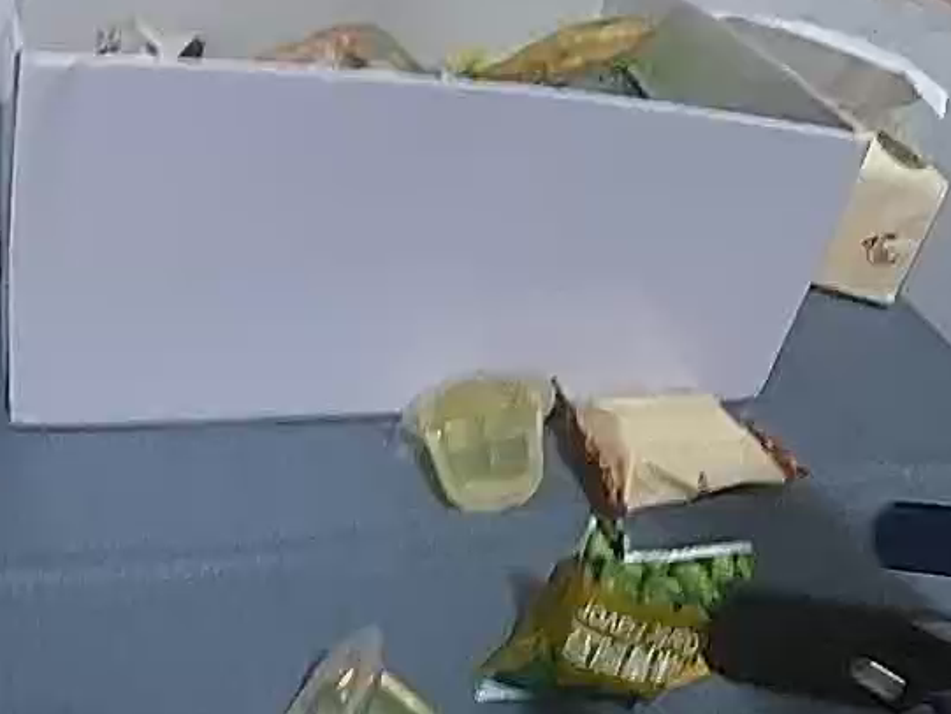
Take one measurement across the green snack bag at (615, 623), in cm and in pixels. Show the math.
Actual span ~ 4.2 cm
Edges: (602, 699), (629, 543)
Apparent span = sqrt((629 - 602)**2 + (699 - 543)**2) = 158 px
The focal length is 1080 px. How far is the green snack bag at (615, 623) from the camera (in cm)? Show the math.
Depth = focal length * actual span / apparent span = 1080 * 4.2 / 158 = 28.7 cm
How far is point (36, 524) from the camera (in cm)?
28.6
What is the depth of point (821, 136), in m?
0.350
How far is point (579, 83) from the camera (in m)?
0.410
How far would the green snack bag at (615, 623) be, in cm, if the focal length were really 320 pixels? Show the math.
Depth = focal length * actual span / apparent span = 320 * 4.2 / 158 = 8.5 cm
